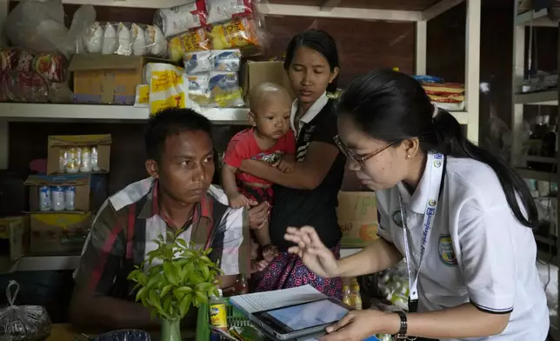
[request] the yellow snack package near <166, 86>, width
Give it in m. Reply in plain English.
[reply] The yellow snack package near <166, 86> is approximately 0.16 m in width.
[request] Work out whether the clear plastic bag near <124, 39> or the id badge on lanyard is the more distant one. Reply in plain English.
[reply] From the camera's viewpoint, the farther of the clear plastic bag near <124, 39> and the id badge on lanyard is the clear plastic bag.
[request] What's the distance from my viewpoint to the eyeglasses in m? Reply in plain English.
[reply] The estimated depth of the eyeglasses from the camera is 1.98 m.
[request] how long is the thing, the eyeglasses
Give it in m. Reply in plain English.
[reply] End to end, the eyeglasses spans about 0.15 m.
